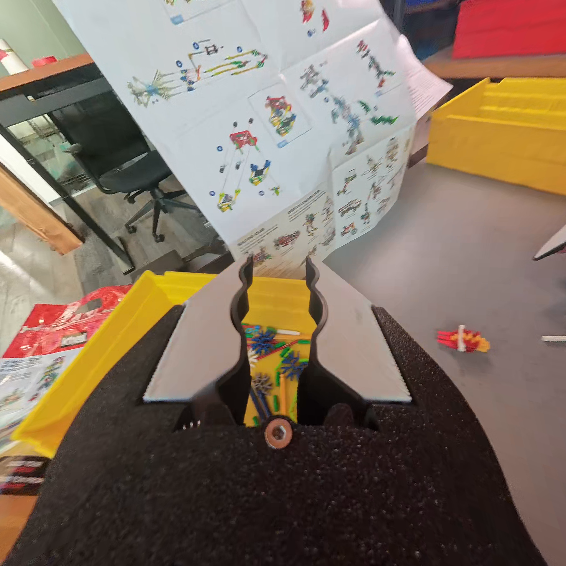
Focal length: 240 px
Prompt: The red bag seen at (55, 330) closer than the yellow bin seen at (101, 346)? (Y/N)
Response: N

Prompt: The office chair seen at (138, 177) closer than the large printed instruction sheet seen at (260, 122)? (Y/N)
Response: N

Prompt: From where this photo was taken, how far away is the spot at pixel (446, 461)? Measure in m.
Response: 0.051

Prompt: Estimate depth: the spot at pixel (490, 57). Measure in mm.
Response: 594

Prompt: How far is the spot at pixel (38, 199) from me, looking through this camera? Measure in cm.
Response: 182.4

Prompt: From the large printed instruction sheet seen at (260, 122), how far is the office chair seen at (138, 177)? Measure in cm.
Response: 180.4

